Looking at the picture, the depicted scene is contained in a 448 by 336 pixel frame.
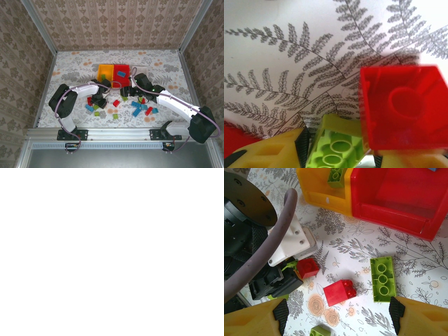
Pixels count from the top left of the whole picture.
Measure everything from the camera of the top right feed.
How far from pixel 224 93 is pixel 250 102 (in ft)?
0.046

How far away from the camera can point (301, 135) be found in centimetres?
7.7

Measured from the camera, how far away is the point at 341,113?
0.082 m

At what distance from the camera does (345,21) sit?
5.4 centimetres

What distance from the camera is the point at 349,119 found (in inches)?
3.35

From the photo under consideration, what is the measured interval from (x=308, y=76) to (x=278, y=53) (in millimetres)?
17

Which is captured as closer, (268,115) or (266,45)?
(266,45)

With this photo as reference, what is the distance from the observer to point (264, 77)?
0.069 metres

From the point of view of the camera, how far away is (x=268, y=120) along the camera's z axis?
87mm

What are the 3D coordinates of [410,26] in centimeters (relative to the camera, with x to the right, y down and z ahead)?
(3.0, -2.4, 5.5)

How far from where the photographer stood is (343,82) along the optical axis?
0.230 ft

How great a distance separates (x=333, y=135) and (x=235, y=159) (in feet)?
0.146

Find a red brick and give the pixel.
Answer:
[402,108]

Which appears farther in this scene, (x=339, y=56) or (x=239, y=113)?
(x=239, y=113)

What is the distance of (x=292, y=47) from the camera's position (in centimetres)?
6.1

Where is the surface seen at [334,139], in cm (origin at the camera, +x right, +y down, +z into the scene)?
(-0.2, 3.0, 7.4)

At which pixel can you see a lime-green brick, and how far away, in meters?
(332, 147), 0.076 meters
